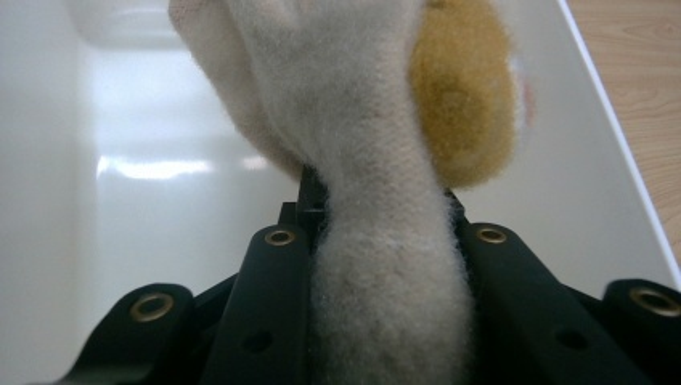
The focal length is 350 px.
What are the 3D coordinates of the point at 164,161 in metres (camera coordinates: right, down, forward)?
(-0.087, -0.016, 0.172)

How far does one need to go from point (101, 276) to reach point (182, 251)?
34 mm

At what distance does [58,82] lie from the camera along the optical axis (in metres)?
0.166

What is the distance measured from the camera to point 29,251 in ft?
0.477

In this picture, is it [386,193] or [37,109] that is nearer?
[386,193]

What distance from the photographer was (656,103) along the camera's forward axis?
0.964 ft

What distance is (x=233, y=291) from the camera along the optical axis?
0.207 ft

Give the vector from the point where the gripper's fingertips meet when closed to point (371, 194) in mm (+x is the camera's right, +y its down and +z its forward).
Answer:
(2, 5, -33)

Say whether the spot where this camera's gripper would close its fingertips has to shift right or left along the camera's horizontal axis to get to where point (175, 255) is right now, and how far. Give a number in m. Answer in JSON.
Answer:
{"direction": "left", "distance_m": 0.082}

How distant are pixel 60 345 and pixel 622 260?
1.038 ft

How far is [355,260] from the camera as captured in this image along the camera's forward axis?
0.070m

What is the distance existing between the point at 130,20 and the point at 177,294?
18.7cm

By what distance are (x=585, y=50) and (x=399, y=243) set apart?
1.050 feet

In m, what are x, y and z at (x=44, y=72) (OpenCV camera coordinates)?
(-0.139, -0.056, 0.163)

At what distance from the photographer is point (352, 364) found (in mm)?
62

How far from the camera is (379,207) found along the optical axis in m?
0.074

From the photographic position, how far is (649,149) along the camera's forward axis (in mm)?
274

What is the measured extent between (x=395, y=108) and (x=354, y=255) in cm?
3.3

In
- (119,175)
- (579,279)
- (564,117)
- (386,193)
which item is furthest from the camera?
(564,117)

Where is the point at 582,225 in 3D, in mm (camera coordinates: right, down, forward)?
(161, 22, 231)

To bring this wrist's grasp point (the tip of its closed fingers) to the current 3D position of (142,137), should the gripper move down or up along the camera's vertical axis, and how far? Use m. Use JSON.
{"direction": "up", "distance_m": 0.023}

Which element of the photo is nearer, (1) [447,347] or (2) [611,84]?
(1) [447,347]

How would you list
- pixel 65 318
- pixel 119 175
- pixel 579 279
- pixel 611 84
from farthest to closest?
1. pixel 611 84
2. pixel 579 279
3. pixel 119 175
4. pixel 65 318

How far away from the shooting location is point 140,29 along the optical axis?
188 mm

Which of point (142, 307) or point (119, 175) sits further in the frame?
point (119, 175)

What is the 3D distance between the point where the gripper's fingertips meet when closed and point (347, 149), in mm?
30

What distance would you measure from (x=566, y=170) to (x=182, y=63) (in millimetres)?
256
